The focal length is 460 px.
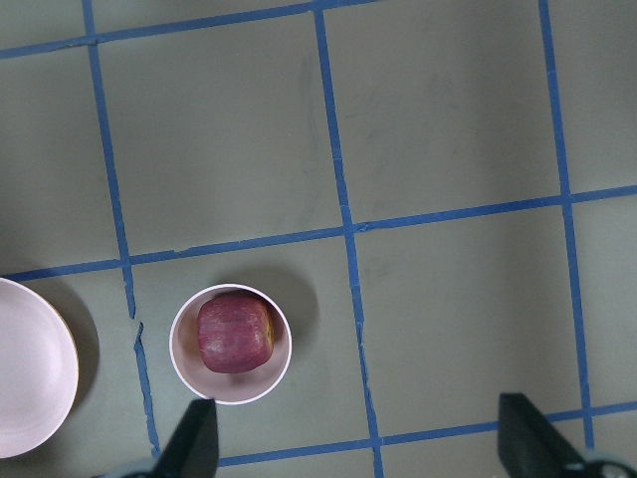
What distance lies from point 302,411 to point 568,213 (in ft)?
1.203

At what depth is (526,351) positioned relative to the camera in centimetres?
51.4

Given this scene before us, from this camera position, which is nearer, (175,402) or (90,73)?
(90,73)

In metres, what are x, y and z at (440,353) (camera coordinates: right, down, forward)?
(0.134, 0.125, 0.514)

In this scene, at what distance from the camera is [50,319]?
19.73 inches

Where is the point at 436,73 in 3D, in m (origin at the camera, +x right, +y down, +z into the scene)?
(0.123, -0.177, 0.489)

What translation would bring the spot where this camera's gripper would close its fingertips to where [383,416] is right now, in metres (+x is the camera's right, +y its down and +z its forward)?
(0.060, 0.141, 0.360)

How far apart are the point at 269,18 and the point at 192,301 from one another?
30.5 cm

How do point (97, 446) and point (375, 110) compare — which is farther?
point (97, 446)

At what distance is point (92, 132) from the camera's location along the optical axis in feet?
1.614

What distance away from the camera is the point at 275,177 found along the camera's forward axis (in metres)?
0.498

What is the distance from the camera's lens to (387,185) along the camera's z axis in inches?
19.64

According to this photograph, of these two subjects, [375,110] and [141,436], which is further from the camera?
[141,436]

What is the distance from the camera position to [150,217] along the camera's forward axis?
501 mm

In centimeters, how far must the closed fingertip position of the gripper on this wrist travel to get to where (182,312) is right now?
34.5

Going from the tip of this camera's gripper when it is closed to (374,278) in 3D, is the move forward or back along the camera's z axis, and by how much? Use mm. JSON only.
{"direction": "forward", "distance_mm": 347}

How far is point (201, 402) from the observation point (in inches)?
5.58

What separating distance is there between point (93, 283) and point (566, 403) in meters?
0.545

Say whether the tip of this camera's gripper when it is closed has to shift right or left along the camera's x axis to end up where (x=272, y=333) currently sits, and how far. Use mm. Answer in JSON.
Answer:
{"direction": "left", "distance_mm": 62}

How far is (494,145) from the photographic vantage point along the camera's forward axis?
496mm

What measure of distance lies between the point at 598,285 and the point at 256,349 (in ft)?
1.242

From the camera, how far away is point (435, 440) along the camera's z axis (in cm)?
52.3

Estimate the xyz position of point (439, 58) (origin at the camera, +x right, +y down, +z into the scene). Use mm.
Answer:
(126, -192, 487)

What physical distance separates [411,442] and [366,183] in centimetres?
29.6

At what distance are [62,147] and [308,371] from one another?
0.360m
